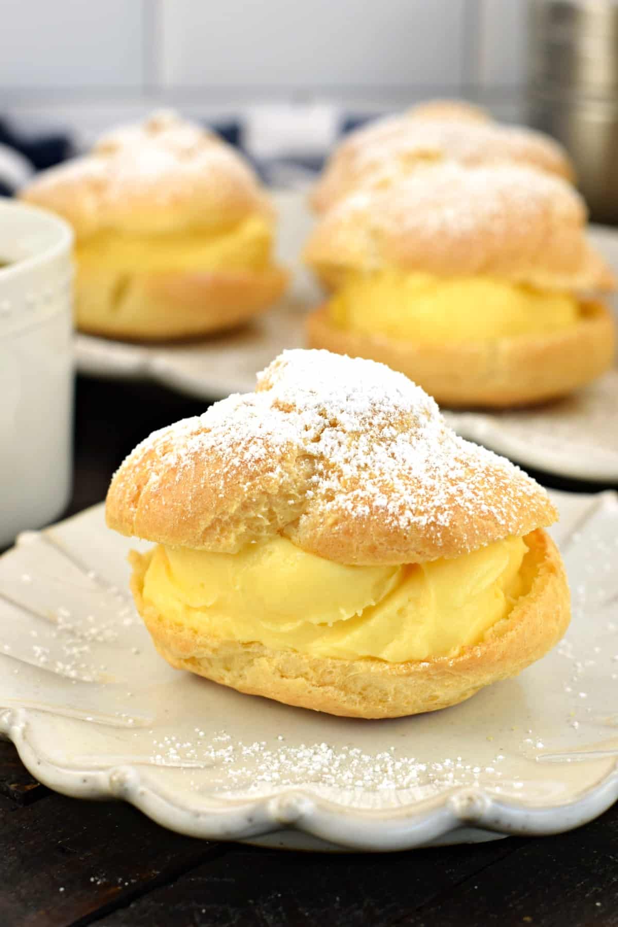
[request] real length of the yellow custard filling at pixel [337, 598]? I need it in millimetres.
[reply] 73
[request] Any idea how wide the cream puff at pixel [340, 546] is? I need it in millimetres.
[reply] 93
[request] From end to end, how long is the pastry shell top at pixel [325, 472]? I need it in millimetres.
[reply] 84
[request] how far the yellow custard filling at pixel [337, 598] from the pastry shell top at pixel [325, 472]
I need it in millimetres.
[reply] 25
[request] Distance, the cream puff at pixel [340, 546] to the pastry shell bottom at pixel [373, 673]? I need it in millimetres.
[reply] 26
[request] the depth at the pastry shell bottom at pixel [373, 673]? I need it in millimetres.
[reply] 365
